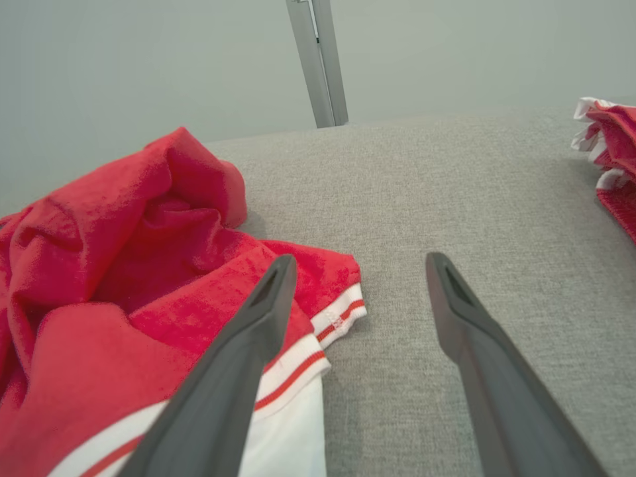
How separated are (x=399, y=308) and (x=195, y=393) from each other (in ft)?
0.415

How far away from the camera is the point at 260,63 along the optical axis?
0.642m

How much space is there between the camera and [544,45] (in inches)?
21.03

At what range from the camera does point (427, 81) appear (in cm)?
61.6

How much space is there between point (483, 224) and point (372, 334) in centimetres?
10.5

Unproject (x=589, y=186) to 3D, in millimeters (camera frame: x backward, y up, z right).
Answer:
(-209, 37, 190)

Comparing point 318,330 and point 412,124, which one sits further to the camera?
point 412,124

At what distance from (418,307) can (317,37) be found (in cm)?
59.8

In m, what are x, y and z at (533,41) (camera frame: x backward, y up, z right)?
(-0.534, 0.350, 0.381)

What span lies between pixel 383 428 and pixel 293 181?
209 mm

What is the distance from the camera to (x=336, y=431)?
5.48 inches

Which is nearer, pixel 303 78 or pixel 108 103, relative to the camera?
pixel 303 78

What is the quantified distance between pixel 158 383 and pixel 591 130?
0.290 m

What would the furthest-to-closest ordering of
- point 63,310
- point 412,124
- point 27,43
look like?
1. point 27,43
2. point 412,124
3. point 63,310

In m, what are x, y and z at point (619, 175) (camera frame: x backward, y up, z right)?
(-0.182, 0.039, 0.186)

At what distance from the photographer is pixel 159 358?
14.3 cm

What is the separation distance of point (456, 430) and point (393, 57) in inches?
25.11

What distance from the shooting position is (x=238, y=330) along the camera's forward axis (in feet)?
0.265

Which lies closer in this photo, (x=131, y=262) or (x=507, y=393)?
(x=507, y=393)

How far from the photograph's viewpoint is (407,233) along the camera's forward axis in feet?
0.695

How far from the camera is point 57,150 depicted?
2.833ft

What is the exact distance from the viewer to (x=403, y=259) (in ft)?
0.644

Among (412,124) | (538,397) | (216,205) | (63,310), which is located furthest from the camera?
(412,124)
